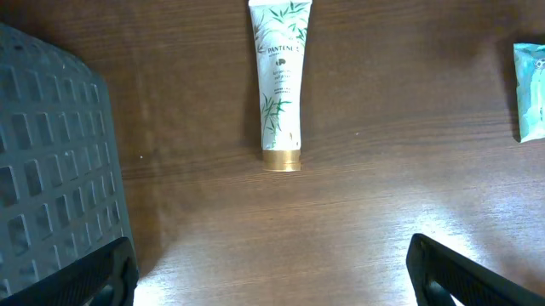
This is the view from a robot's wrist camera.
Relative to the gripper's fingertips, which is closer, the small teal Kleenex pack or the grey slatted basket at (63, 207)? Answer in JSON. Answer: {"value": "grey slatted basket"}
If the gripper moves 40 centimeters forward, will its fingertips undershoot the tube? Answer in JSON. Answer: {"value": false}
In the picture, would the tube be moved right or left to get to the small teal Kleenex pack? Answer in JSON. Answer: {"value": "right"}
